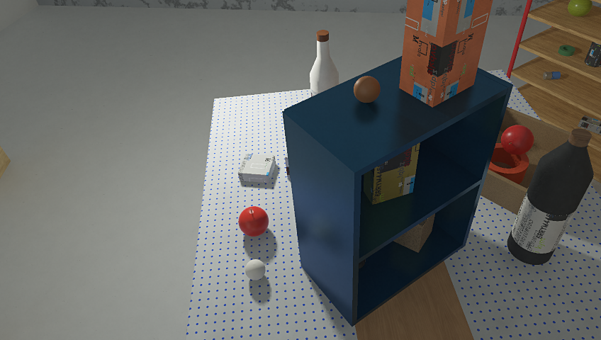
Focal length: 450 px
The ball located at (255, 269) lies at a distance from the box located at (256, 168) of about 31.6cm.
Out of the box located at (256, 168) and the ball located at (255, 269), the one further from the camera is the box.
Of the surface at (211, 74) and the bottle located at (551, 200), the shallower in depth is the bottle located at (551, 200).
